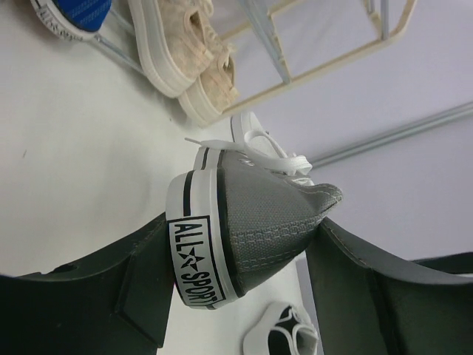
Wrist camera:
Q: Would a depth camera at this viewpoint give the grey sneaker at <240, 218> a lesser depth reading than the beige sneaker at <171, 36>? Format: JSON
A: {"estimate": "yes"}
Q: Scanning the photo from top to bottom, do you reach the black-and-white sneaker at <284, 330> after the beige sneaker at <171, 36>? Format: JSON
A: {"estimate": "yes"}
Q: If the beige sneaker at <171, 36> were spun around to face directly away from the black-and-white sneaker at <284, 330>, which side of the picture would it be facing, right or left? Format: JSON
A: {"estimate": "left"}
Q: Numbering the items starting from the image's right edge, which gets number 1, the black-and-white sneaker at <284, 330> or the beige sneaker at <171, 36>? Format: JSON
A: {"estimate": "the black-and-white sneaker"}
